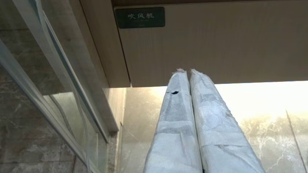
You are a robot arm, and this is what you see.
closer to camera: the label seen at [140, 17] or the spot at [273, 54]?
the label seen at [140, 17]

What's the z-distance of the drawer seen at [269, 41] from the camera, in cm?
about 60.7 cm

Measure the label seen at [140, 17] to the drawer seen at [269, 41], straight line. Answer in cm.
about 31.1 cm

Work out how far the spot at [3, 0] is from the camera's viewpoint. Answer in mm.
about 342 mm

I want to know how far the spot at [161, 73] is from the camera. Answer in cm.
about 70.8 cm

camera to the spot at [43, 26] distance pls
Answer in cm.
about 38.7 cm

